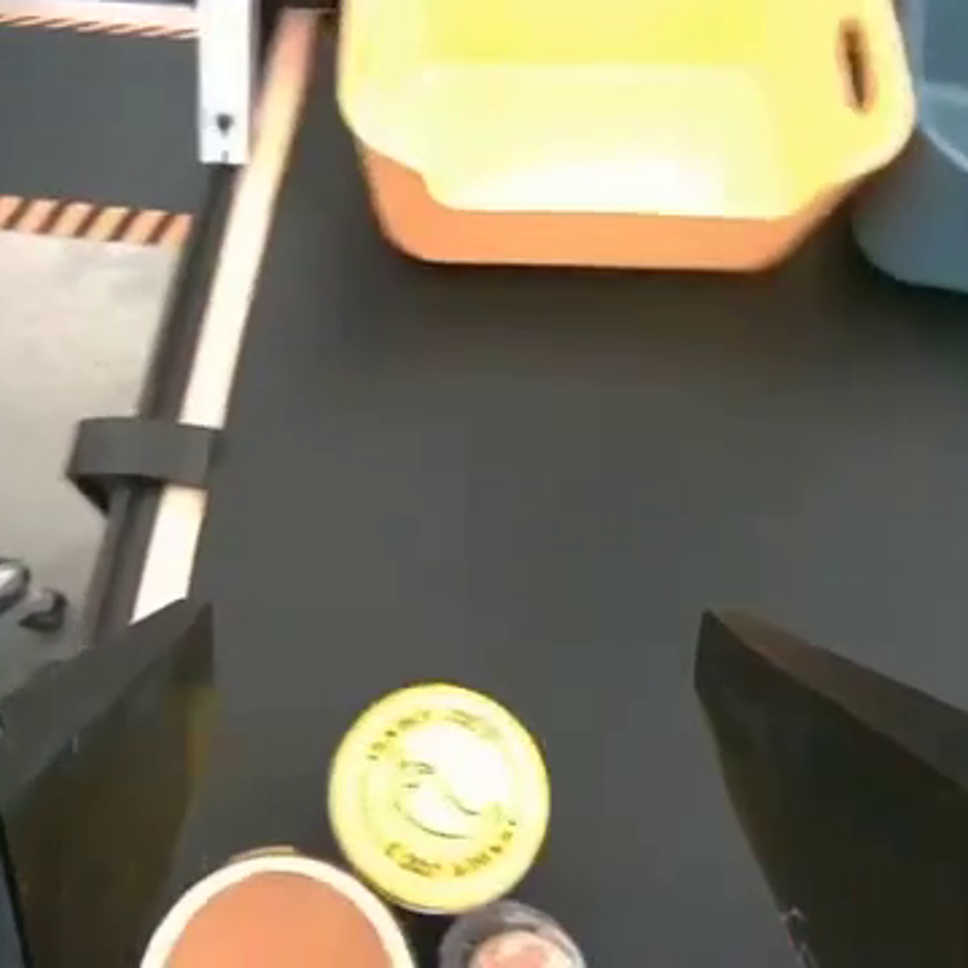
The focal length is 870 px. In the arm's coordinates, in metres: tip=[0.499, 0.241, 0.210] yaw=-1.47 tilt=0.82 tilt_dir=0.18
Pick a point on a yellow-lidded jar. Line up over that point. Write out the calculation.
Yellow-lidded jar: pixel (439, 789)
Where the gripper would land: (467, 758)
Error right in the picture ~ -0.006 m
Error up in the picture ~ -0.006 m
Picture right, in the arm's axes = (cos(yaw), sin(yaw)) = (cos(-1.47), sin(-1.47)) = (0.101, -0.995)
Picture up, in the arm's axes = (-sin(yaw), cos(yaw)) = (0.995, 0.101)
Move = error right * picture right + error up * picture up = -0.006 * (0.101, -0.995) + (-0.006) * (0.995, 0.101) = (-0.007, 0.005) m
Goal = tip + move = (0.499, 0.241) + (-0.007, 0.005) = (0.492, 0.246) m
Distance to move = sqrt((-0.007)**2 + 0.005**2) = 0.009 m
Already lined up (within 0.02 m)? 0.009 < 0.02, so yes
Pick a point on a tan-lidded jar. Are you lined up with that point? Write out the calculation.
Tan-lidded jar: pixel (286, 923)
Where the gripper would land: (467, 758)
Error right in the picture ~ -0.040 m
Error up in the picture ~ -0.033 m
Picture right, in the arm's axes = (cos(yaw), sin(yaw)) = (cos(-1.47), sin(-1.47)) = (0.101, -0.995)
Picture up, in the arm's axes = (-sin(yaw), cos(yaw)) = (0.995, 0.101)
Move = error right * picture right + error up * picture up = -0.040 * (0.101, -0.995) + (-0.033) * (0.995, 0.101) = (-0.037, 0.036) m
Goal = tip + move = (0.499, 0.241) + (-0.037, 0.036) = (0.462, 0.277) m
Distance to move = sqrt((-0.037)**2 + 0.036**2) = 0.052 m
Lined up (within 0.02 m)? 0.052 >= 0.02, so no
